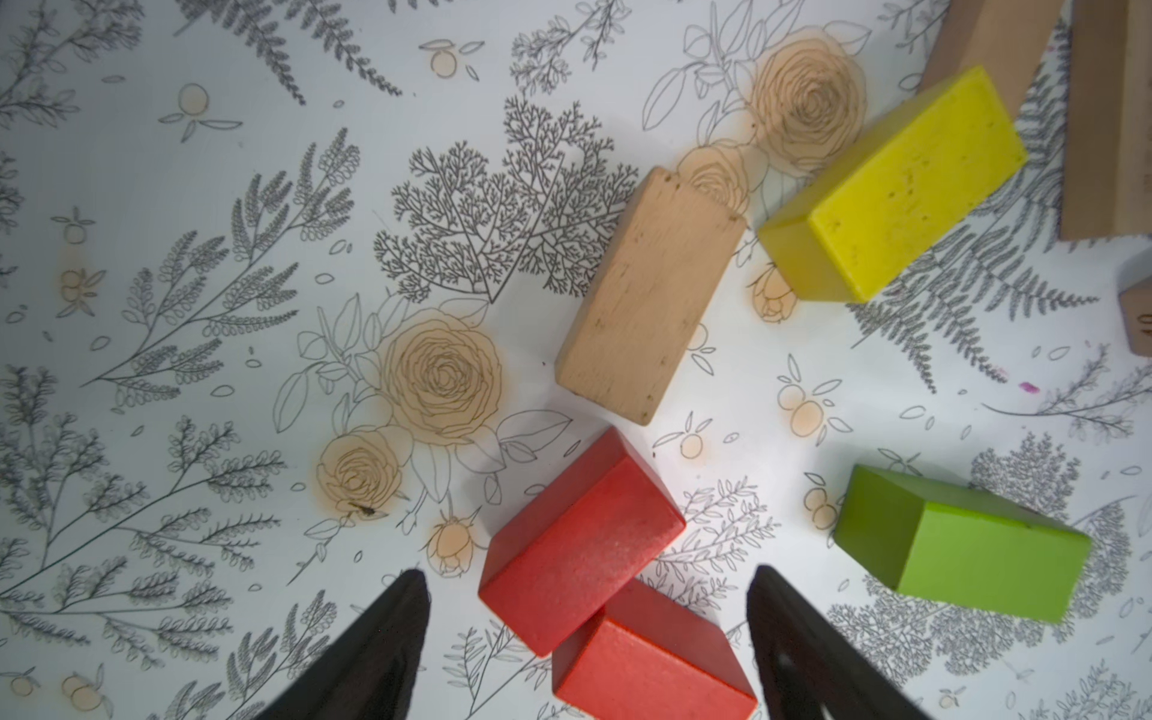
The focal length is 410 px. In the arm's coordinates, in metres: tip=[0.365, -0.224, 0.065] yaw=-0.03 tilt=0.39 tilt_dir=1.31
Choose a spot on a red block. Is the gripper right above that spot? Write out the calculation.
Red block: pixel (602, 521)
Going straight down, the gripper lands at: (575, 535)
Offset right in the picture: about 0.008 m
Offset up in the picture: about 0.004 m
Picture right, in the arm's axes = (cos(yaw), sin(yaw)) = (cos(-0.03), sin(-0.03)) = (1.000, -0.030)
Picture up, in the arm's axes = (-sin(yaw), cos(yaw)) = (0.030, 1.000)
Move = offset right * picture right + offset up * picture up = 0.008 * (1.000, -0.030) + 0.004 * (0.030, 1.000) = (0.008, 0.004) m
Goal = tip + move = (0.365, -0.224) + (0.008, 0.004) = (0.373, -0.220) m
Length of the move = sqrt(0.008^2 + 0.004^2) = 0.009 m
Lined up (within 0.02 m)? 0.009 < 0.02, so yes
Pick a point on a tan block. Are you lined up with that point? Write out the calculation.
Tan block: pixel (678, 233)
Going straight down, the gripper lands at: (575, 535)
Offset right in the picture: about 0.028 m
Offset up in the picture: about 0.080 m
Picture right, in the arm's axes = (cos(yaw), sin(yaw)) = (cos(-0.03), sin(-0.03)) = (1.000, -0.030)
Picture up, in the arm's axes = (-sin(yaw), cos(yaw)) = (0.030, 1.000)
Move = offset right * picture right + offset up * picture up = 0.028 * (1.000, -0.030) + 0.080 * (0.030, 1.000) = (0.030, 0.079) m
Goal = tip + move = (0.365, -0.224) + (0.030, 0.079) = (0.395, -0.145) m
Length of the move = sqrt(0.030^2 + 0.079^2) = 0.085 m
Lined up (within 0.02 m)? 0.085 >= 0.02, so no
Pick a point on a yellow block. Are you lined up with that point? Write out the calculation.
Yellow block: pixel (942, 151)
Going straight down, the gripper lands at: (575, 535)
Offset right in the picture: about 0.100 m
Offset up in the picture: about 0.101 m
Picture right, in the arm's axes = (cos(yaw), sin(yaw)) = (cos(-0.03), sin(-0.03)) = (1.000, -0.030)
Picture up, in the arm's axes = (-sin(yaw), cos(yaw)) = (0.030, 1.000)
Move = offset right * picture right + offset up * picture up = 0.100 * (1.000, -0.030) + 0.101 * (0.030, 1.000) = (0.103, 0.098) m
Goal = tip + move = (0.365, -0.224) + (0.103, 0.098) = (0.468, -0.126) m
Length of the move = sqrt(0.103^2 + 0.098^2) = 0.142 m
Lined up (within 0.02 m)? 0.142 >= 0.02, so no
